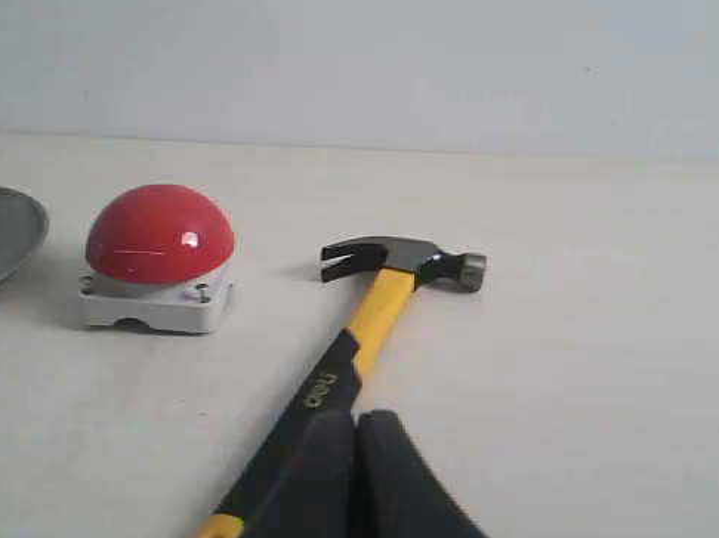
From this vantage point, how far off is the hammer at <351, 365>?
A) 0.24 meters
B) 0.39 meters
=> B)
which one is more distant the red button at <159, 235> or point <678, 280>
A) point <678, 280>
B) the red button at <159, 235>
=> A)
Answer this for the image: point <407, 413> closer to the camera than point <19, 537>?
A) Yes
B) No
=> B)
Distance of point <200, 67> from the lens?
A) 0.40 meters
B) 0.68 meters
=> B)
